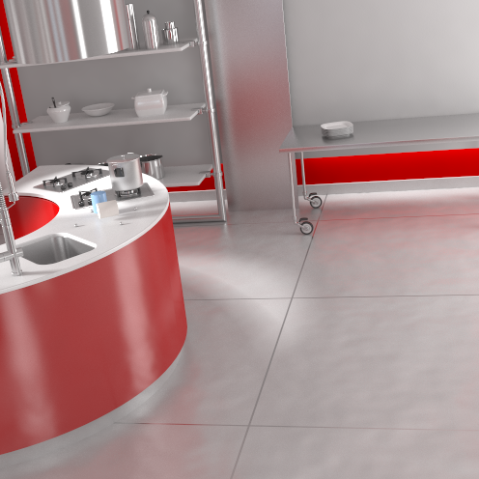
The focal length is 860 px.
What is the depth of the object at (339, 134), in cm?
638.0
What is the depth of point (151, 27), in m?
6.317
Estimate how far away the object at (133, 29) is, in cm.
645.3
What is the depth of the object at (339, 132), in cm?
637.6
